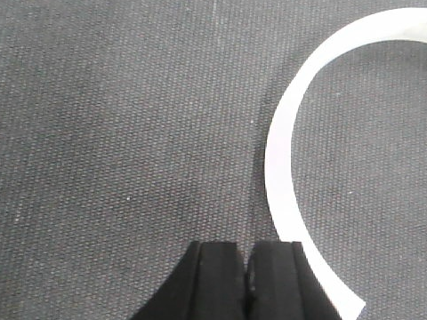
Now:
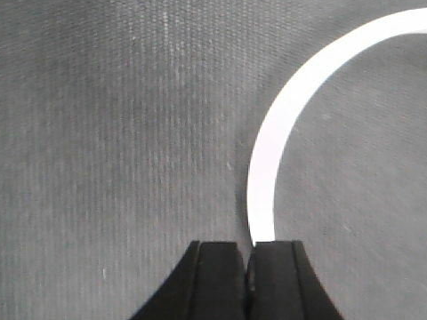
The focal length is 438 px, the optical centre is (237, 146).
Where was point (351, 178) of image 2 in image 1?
[357, 149]
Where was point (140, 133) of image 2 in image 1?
[182, 86]
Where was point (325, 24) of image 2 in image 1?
[341, 22]
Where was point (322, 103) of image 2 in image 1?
[335, 83]
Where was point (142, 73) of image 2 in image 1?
[191, 38]
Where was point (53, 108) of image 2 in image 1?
[113, 53]
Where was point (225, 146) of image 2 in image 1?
[252, 106]
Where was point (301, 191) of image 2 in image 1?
[313, 154]
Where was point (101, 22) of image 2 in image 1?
out of view
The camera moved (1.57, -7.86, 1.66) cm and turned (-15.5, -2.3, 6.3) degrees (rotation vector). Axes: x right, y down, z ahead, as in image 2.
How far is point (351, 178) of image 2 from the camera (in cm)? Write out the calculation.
Same point in image 1: (357, 149)
Lens distortion: small
With the camera's turn undone = (357, 149) rotated by (15.5, 2.3, -6.3) degrees = (374, 12)
Shift in y = 12 - 178 = -166 px
Pixels from centre = 12 - 146 = -134 px
Depth = (focal length * move down - pixels from centre * move ahead) / shift = (438 * (-7.86) - (-134) * 1.66) / (-166) = (-3442.68 - (-222.44)) / (-166) = -3220.24 / (-166) = 19.4 cm
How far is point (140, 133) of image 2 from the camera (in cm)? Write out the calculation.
Same point in image 1: (182, 86)
Lens distortion: small
With the camera's turn undone = (182, 86) rotated by (15.5, 2.3, -6.3) degrees = (183, -36)
Shift in y = -36 - 133 = -169 px
Pixels from centre = -36 - 146 = -182 px
Depth = (focal length * move down - pixels from centre * move ahead) / shift = (438 * (-7.86) - (-182) * 1.66) / (-169) = (-3442.68 - (-302.12)) / (-169) = -3140.56 / (-169) = 18.6 cm
